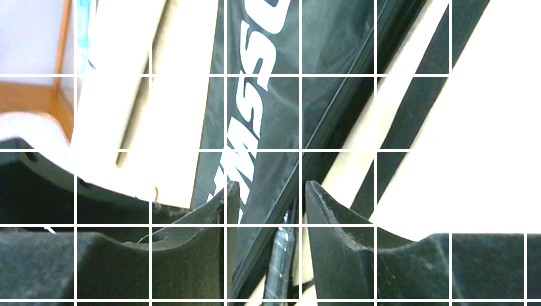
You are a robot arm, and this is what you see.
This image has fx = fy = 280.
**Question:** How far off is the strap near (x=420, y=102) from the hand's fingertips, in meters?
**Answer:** 0.116

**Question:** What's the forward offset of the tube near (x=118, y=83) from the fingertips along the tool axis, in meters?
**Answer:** 0.220

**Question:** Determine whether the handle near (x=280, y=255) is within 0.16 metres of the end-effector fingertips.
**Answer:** yes

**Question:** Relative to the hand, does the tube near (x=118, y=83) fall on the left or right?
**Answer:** left

